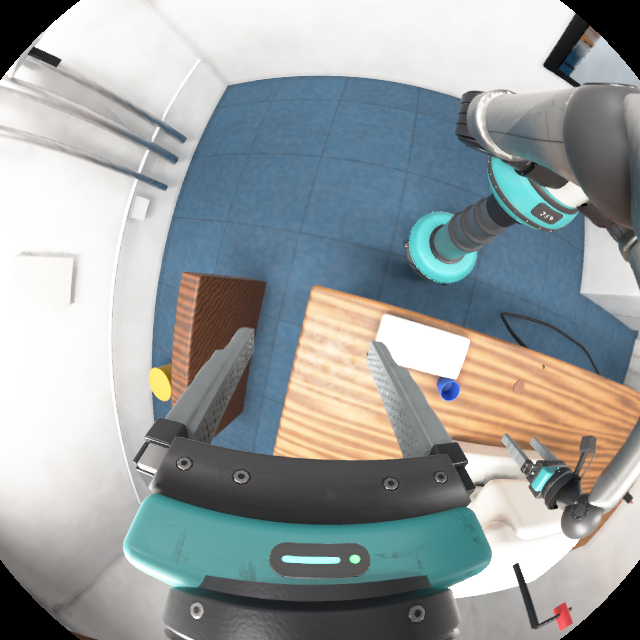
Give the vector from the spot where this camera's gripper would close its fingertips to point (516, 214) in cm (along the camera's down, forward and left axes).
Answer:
(-23.2, 17.3, -40.4)

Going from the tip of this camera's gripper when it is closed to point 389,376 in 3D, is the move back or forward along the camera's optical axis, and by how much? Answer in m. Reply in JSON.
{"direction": "back", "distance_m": 0.045}

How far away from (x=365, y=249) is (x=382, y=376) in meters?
1.422

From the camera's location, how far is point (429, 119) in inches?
48.17

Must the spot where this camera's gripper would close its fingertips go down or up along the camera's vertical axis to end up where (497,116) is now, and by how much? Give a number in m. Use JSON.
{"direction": "up", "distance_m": 0.234}

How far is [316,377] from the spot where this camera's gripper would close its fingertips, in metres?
0.678

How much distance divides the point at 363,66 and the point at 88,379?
327.8 centimetres

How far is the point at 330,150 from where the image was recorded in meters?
1.412

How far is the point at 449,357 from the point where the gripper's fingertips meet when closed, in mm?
659

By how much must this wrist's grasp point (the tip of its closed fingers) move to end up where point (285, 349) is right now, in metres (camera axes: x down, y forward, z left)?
(0.184, 1.461, 0.230)

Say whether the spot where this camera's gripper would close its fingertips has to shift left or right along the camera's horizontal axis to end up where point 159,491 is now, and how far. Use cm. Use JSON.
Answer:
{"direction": "left", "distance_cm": 3.1}

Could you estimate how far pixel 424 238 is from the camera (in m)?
1.006

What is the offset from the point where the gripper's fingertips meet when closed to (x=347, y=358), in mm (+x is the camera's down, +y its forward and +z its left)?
(110, 624, -97)

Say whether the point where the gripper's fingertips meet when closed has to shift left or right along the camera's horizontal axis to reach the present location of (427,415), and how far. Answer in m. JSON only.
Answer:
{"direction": "right", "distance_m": 0.052}

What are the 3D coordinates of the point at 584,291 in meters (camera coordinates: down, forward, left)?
(-0.221, 1.039, -2.050)

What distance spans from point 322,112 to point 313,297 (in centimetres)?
164.0

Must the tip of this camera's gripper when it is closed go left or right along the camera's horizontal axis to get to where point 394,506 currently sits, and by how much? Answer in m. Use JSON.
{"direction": "right", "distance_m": 0.023}

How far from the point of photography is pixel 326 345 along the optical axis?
801 mm

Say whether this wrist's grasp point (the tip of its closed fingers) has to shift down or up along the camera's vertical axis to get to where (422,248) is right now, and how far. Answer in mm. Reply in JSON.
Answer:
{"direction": "up", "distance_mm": 349}

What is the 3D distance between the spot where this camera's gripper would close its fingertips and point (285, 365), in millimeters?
1522
